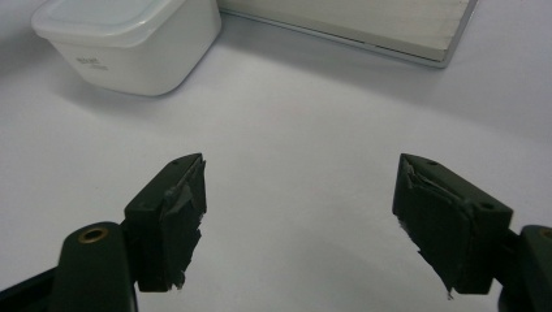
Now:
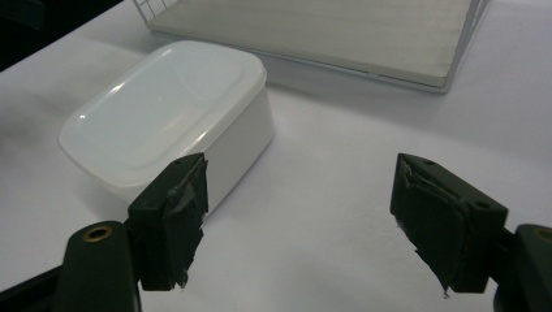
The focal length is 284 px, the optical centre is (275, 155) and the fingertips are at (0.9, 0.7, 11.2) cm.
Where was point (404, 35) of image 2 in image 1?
[403, 5]
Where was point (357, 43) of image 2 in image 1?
[352, 11]
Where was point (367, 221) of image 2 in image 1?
[362, 197]
